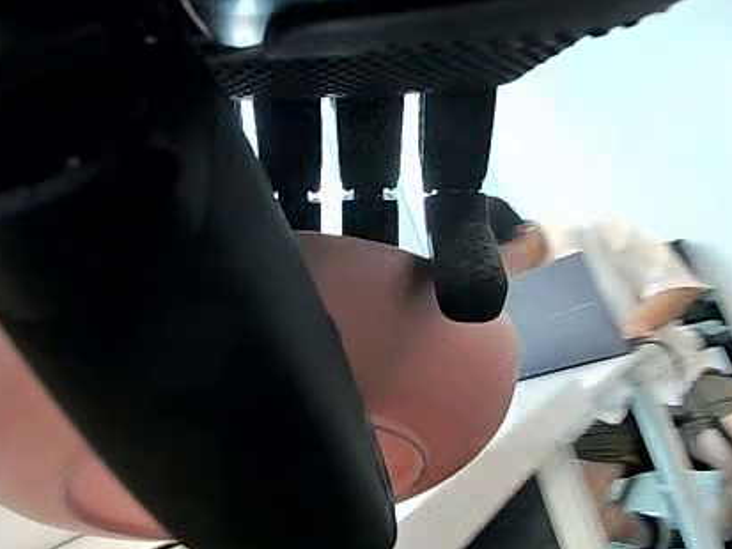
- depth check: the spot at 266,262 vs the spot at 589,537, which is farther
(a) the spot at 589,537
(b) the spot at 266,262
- a
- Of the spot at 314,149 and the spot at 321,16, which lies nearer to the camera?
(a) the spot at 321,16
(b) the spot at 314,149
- a
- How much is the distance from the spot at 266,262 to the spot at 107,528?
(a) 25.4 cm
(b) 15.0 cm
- b
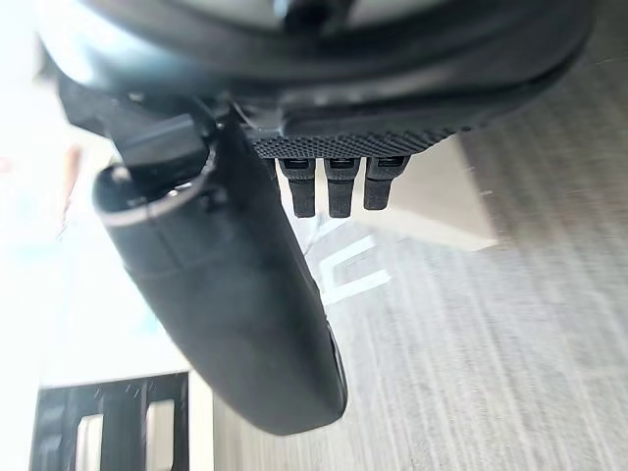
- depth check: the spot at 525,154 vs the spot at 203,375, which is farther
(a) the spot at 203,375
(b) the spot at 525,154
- b
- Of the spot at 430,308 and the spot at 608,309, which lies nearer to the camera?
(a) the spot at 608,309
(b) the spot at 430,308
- a
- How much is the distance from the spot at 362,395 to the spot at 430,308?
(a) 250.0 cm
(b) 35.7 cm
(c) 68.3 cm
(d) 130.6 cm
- b
